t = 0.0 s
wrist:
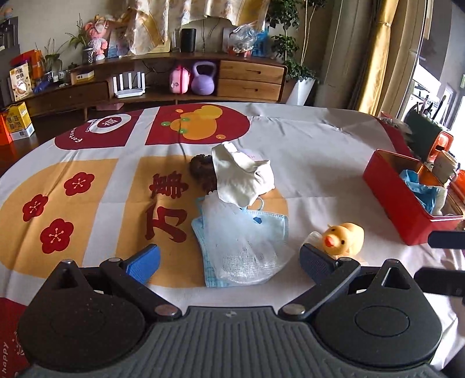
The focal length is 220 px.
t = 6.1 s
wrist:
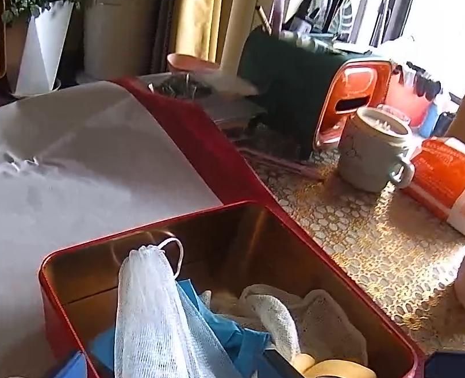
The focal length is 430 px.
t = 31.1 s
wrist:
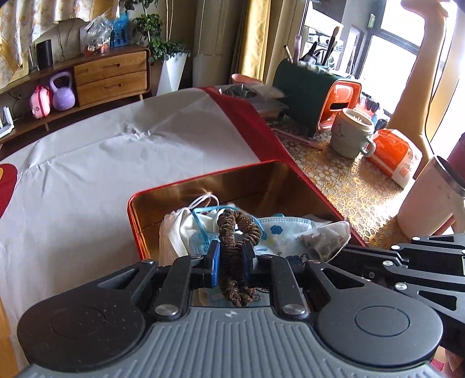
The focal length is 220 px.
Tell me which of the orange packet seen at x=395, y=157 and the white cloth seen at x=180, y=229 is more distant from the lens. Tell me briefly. Farther: the orange packet
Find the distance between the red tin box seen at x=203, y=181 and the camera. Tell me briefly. Maybe 21.5 centimeters.
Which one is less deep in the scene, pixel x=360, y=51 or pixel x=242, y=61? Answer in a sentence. That would be pixel x=242, y=61.
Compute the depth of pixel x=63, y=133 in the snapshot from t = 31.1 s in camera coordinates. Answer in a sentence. It's 33.7 centimeters away.
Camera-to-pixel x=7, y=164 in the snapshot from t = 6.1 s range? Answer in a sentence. The depth is 40.4 centimeters.
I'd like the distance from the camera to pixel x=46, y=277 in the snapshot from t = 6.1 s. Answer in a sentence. It's about 23.0 centimeters away.
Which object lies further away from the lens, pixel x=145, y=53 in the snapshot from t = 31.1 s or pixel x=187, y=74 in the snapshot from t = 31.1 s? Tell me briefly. Looks like pixel x=187, y=74 in the snapshot from t = 31.1 s.
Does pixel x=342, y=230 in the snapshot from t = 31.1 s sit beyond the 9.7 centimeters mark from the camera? Yes.
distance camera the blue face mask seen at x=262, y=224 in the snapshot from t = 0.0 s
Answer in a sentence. That's 24.6 centimeters.
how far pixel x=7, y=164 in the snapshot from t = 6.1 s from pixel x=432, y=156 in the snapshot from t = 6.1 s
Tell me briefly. Estimated: 51.4 centimeters.
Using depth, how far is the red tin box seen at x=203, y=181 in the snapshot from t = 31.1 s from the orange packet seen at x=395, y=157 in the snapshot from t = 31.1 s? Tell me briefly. Around 41.4 centimeters, point to point.
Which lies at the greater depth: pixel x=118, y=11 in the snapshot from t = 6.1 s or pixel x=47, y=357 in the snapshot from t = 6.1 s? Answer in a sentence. Pixel x=118, y=11 in the snapshot from t = 6.1 s is farther.
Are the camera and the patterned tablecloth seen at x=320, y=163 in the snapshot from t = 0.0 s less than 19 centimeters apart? No.
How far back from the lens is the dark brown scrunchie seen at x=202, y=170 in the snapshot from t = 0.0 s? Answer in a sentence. Its depth is about 30.5 centimeters.
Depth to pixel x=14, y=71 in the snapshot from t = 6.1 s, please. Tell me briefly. Maybe 147.4 centimeters.
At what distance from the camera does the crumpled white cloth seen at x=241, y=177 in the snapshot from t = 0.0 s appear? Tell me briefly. Maybe 25.3 centimeters.
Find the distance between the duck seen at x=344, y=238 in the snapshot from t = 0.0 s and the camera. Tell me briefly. 16.9 centimeters.
